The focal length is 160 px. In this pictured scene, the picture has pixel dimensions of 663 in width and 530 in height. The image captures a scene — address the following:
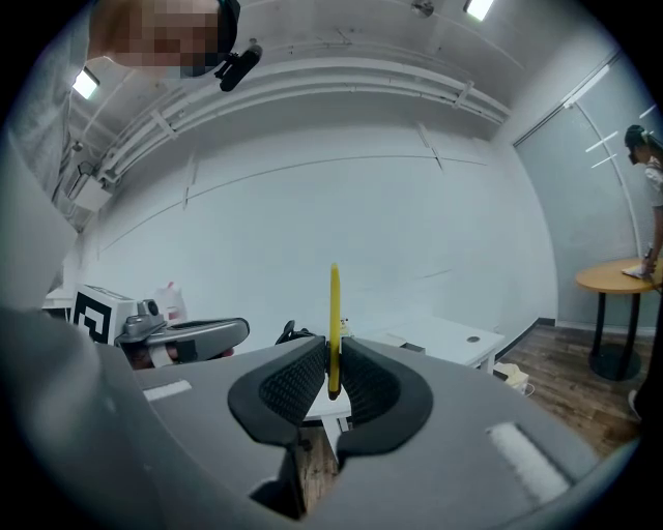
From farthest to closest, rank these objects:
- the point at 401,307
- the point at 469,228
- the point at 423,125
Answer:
the point at 423,125 > the point at 469,228 > the point at 401,307

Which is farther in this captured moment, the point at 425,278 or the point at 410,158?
the point at 410,158

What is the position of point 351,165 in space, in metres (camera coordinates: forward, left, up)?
(1.195, -0.156, 0.806)

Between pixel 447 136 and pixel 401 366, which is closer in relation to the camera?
pixel 401 366

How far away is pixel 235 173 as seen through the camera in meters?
1.17

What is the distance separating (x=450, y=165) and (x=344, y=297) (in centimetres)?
169.9

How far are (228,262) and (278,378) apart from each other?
4.163ft

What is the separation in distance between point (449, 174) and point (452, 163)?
0.21m

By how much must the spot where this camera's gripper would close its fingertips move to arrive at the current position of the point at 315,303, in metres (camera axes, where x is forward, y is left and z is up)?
(0.934, 0.113, -0.241)

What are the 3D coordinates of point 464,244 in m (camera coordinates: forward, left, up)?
(1.129, -1.148, 0.139)

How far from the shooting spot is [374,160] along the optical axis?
3.969 ft

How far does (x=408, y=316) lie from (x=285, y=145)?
5.941 ft

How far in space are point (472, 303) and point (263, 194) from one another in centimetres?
198.9

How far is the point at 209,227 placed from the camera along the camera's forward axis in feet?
3.60

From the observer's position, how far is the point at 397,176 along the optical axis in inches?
47.05

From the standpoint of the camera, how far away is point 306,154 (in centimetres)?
119.8

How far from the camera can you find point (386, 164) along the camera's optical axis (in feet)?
3.97

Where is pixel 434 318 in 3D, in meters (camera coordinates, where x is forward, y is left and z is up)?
(0.980, -0.733, -0.417)

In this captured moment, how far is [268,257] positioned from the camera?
1.08 m

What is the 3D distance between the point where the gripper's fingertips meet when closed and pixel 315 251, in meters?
1.00

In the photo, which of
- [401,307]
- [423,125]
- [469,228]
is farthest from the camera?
[423,125]

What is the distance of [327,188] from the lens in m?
1.16

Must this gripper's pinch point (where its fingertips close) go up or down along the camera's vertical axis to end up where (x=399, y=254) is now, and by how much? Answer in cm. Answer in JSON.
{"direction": "up", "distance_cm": 10.2}

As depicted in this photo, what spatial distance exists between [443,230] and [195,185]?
7.612 ft

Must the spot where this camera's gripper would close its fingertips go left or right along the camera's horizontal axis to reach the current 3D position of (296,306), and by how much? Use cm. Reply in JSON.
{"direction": "left", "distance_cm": 24.2}

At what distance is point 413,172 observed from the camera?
1.21 m
